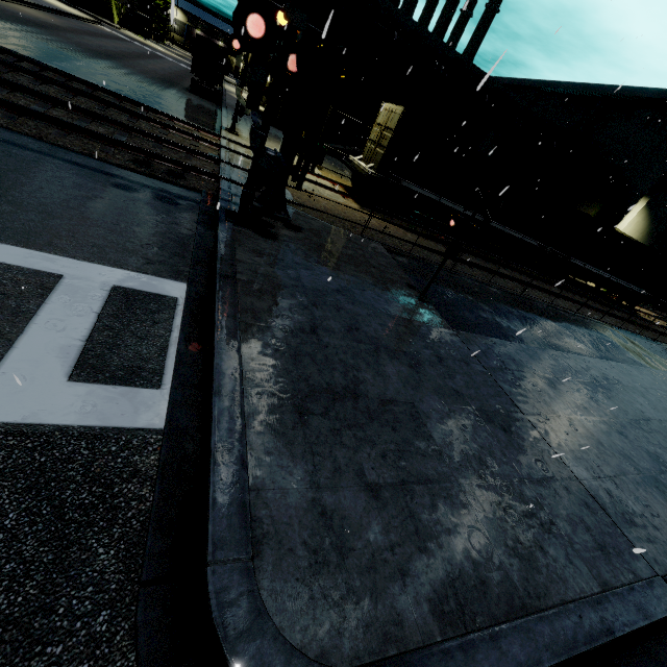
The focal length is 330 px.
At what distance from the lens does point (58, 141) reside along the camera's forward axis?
25.7 feet

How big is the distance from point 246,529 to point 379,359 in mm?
3406

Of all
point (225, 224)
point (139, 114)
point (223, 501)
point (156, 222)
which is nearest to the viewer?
point (223, 501)

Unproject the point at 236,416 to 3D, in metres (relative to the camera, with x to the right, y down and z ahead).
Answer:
(-1.00, 0.85, 3.43)

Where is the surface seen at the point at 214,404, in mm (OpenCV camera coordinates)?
(-1229, 735, 3434)

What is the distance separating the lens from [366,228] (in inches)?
434

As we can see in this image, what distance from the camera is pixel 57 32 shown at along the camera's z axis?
2198 cm

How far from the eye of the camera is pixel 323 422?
3.88 metres

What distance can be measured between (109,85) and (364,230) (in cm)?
1424

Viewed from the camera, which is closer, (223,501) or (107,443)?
(223,501)

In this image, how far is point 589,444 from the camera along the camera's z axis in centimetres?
607

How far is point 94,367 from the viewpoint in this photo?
11.7 feet

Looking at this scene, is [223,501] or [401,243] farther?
[401,243]

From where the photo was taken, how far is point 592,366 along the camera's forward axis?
1006 centimetres

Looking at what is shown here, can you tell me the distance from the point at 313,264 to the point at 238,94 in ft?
44.0

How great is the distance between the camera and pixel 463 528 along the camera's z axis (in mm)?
3496

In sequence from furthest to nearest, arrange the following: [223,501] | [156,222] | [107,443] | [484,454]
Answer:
[156,222]
[484,454]
[107,443]
[223,501]

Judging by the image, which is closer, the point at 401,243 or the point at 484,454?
the point at 484,454

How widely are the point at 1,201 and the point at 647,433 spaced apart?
13315 millimetres

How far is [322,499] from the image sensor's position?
3115 millimetres

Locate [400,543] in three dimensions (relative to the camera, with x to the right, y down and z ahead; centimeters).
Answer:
(62, 194, 309)

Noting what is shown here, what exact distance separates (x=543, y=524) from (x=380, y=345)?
129 inches

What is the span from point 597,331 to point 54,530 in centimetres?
1944
